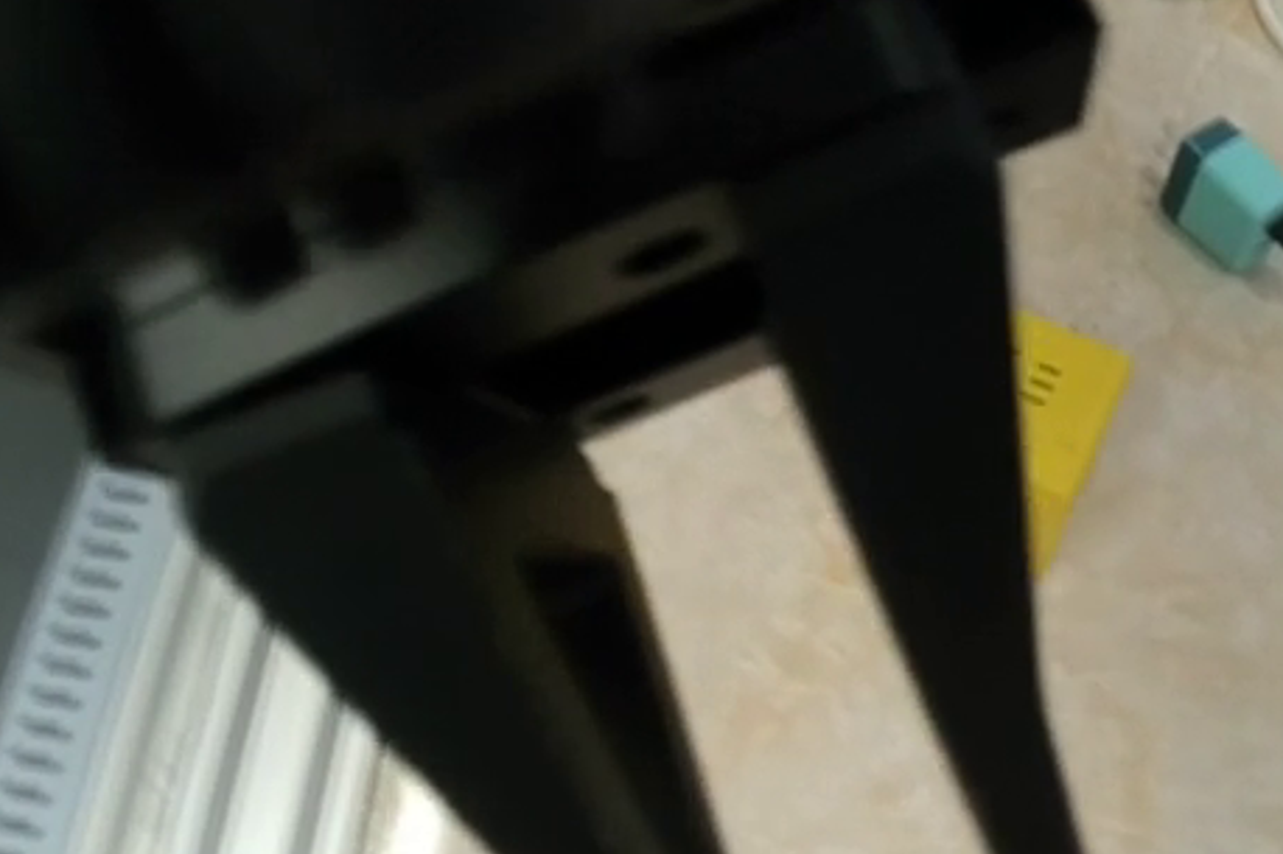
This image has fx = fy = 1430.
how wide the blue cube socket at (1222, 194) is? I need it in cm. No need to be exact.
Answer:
About 5 centimeters
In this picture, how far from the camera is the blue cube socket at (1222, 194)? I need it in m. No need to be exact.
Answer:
About 0.52 meters
